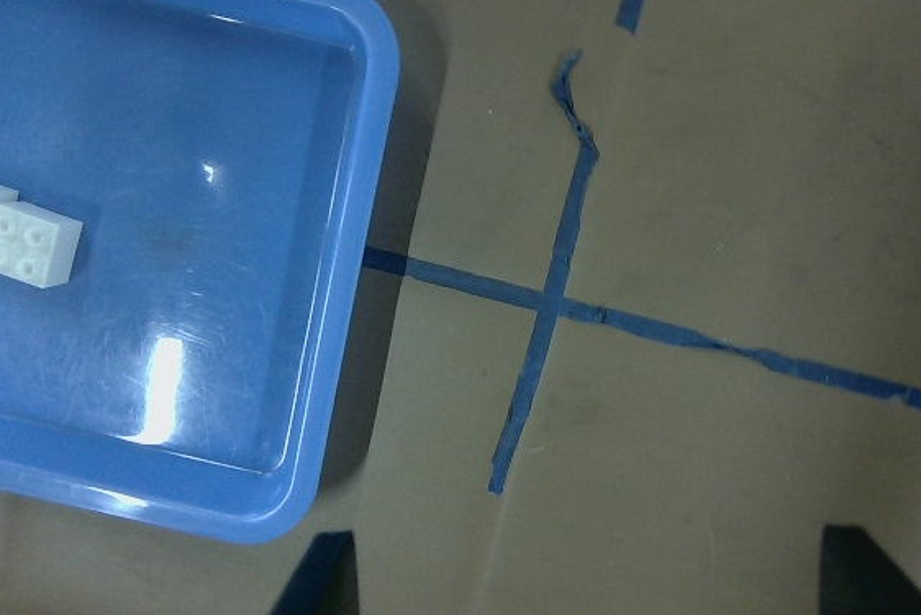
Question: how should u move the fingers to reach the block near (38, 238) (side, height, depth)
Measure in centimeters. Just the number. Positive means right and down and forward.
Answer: [-24.3, -5.5, +20.2]

